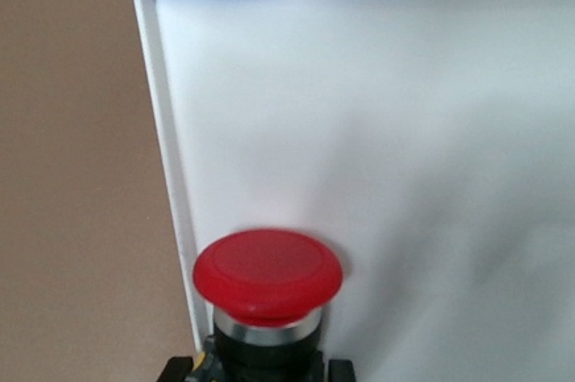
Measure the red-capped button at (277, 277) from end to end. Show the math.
Physical span ≈ 3.8 cm
Opposite edges: (194, 277), (342, 277)
Span in the image = 342 - 194 = 148 px
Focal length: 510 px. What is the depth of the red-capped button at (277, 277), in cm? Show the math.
Distance = focal length * physical span / span in the image = 510 * 3.8 / 148 = 13.1 cm
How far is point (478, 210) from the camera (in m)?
0.14
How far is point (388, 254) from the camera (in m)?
0.15
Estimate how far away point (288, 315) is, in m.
0.12
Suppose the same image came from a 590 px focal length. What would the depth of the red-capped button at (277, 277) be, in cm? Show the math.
Distance = focal length * physical span / span in the image = 590 * 3.8 / 148 = 15.1 cm
